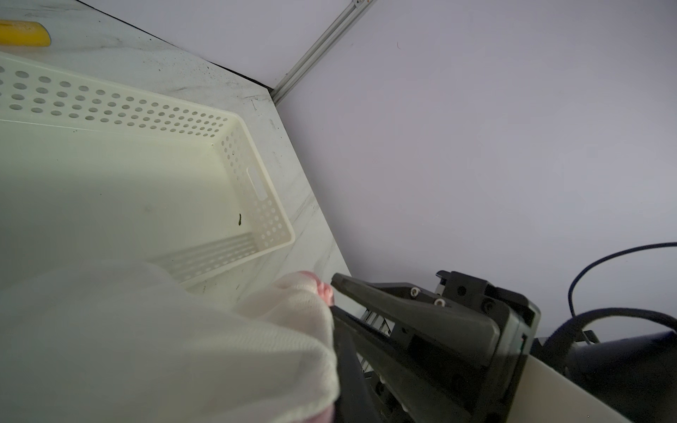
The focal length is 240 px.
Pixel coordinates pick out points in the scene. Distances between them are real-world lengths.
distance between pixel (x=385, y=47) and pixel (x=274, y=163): 415 mm
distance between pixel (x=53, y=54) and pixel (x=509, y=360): 581 mm
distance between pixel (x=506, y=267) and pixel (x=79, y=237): 760 mm
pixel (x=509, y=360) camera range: 120 mm
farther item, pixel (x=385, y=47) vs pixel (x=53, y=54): pixel (x=385, y=47)
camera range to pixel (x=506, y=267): 560 mm
